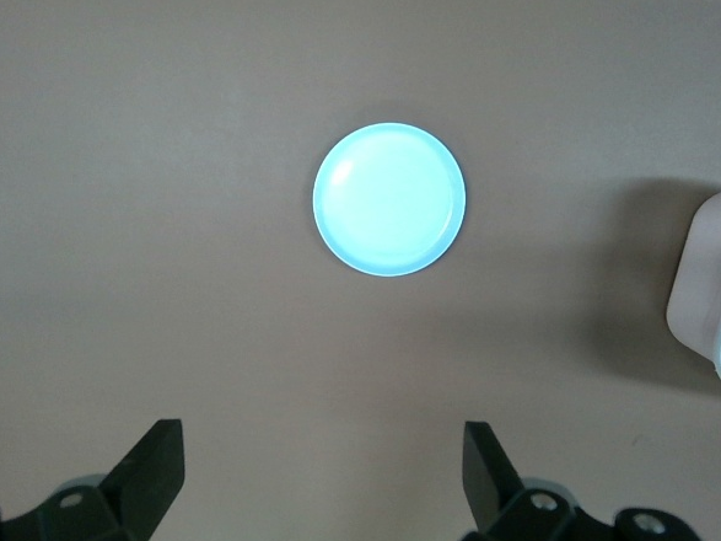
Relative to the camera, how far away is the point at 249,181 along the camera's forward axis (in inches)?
23.82

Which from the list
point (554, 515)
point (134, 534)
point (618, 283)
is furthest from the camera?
point (618, 283)

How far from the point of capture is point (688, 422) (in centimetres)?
62.8

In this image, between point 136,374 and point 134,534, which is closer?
point 134,534

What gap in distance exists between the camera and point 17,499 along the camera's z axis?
69.4 centimetres

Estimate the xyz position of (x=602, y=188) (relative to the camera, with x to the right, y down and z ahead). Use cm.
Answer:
(29.7, -10.0, 58.6)

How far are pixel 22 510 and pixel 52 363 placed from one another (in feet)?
0.789

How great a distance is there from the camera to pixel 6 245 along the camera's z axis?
633mm

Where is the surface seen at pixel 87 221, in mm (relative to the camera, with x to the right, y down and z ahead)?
(-363, -65, 623)

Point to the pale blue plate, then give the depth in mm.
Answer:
(388,201), 593 mm

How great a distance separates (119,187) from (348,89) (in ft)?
1.057

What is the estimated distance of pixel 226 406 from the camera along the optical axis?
65.5 cm

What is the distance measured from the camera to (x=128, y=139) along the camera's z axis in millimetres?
604

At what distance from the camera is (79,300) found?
64.1 cm

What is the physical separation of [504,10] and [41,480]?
89.6cm

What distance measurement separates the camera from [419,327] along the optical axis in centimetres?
62.5

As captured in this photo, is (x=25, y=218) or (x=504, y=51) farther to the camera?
(x=25, y=218)

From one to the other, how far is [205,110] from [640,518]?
61.0 cm
